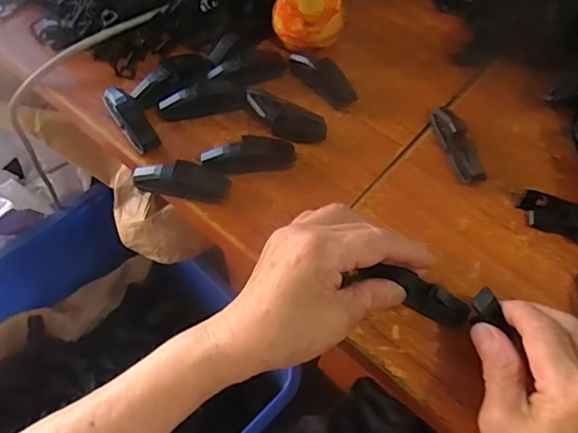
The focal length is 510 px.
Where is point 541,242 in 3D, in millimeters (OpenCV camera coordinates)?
(191, 20, 383)

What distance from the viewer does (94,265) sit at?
0.834 m

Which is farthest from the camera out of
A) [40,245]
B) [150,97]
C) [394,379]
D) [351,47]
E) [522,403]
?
[40,245]

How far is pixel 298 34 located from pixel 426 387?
0.310 meters

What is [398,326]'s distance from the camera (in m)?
0.349

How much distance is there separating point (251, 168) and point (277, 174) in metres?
0.022

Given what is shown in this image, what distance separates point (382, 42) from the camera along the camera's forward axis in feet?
1.584

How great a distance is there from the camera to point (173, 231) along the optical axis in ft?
1.927

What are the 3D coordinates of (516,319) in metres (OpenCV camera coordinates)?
(0.137, 0.062, 0.305)

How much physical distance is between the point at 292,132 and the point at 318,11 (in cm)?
10.9

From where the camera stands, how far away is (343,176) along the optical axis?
411 mm

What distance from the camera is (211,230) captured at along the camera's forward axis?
1.257ft

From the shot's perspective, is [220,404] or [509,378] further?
[220,404]

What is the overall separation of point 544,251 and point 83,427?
1.109ft

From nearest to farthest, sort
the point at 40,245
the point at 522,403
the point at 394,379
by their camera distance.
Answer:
the point at 522,403, the point at 394,379, the point at 40,245

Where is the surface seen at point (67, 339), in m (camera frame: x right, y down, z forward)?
(-0.354, 0.196, 0.808)

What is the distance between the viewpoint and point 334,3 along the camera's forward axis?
1.424ft

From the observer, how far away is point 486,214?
392mm

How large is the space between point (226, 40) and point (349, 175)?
170mm

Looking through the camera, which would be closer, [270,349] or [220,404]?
[270,349]

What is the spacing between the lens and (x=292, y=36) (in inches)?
17.95

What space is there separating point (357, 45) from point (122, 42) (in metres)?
0.218

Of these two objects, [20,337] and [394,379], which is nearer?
[394,379]
